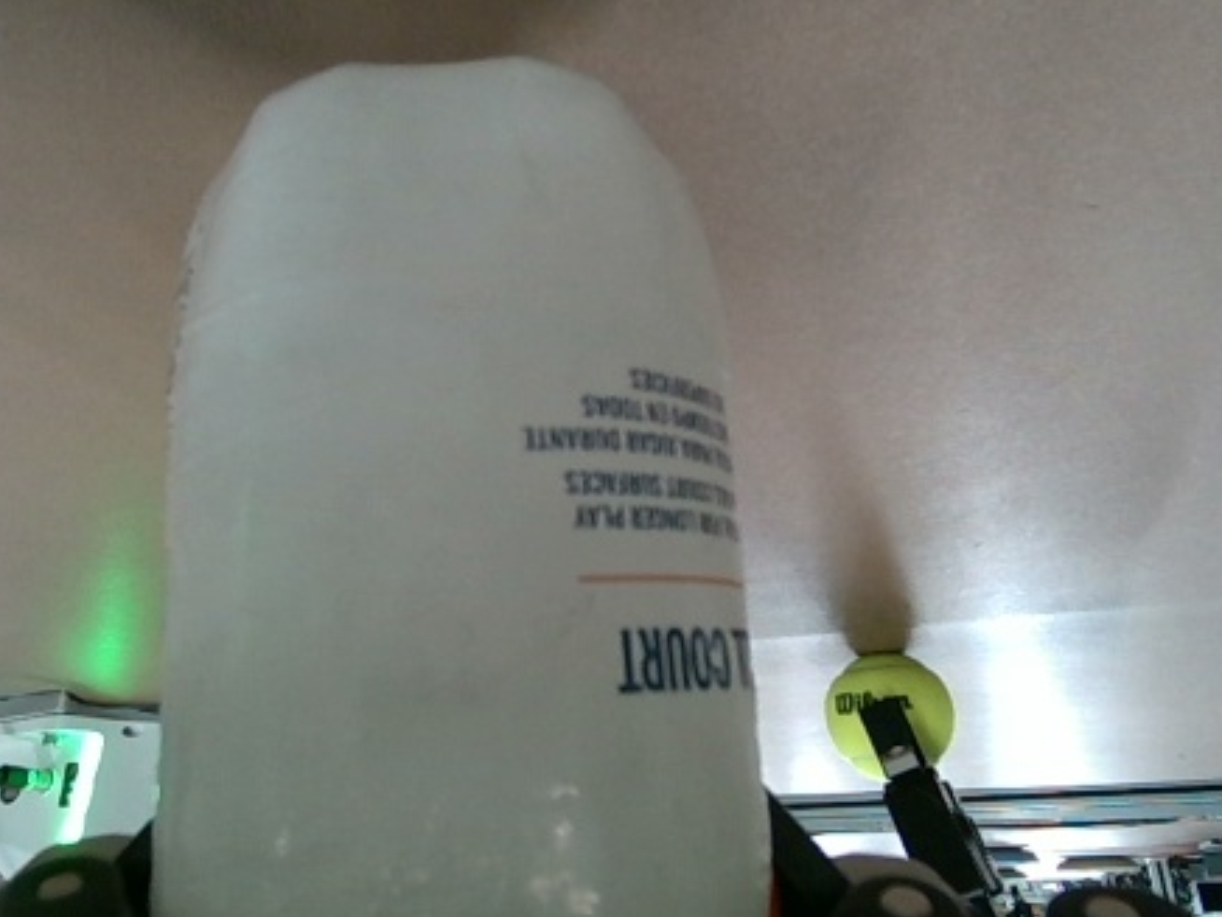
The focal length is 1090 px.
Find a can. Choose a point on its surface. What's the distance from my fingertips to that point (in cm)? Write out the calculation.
Where the fingertips would meet: at (487, 810), depth ≈ 16.4 cm
Can: at (449, 587), depth ≈ 10.4 cm
Ahead = object depth − fingertip depth = 10.4 − 16.4 = -6.0 cm
Right of the fingertips ≈ 0.0 cm
Down from the fingertips ≈ -4.4 cm
Distance = √(ahead² + right² + down²) = √((-6.0)² + 0.0² + (-4.4)²) = 7.4 cm
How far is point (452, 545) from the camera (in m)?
0.11
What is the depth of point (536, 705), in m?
0.10
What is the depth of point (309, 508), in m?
0.11
